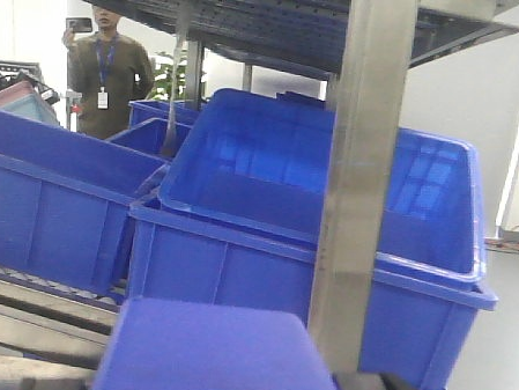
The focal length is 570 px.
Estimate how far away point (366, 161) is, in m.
0.60
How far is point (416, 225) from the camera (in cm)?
97.1
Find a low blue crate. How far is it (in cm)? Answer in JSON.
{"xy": [27, 196], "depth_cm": 82.1}
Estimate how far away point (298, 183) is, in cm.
100.2
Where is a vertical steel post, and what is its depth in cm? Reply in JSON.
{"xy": [382, 26], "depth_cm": 56.3}
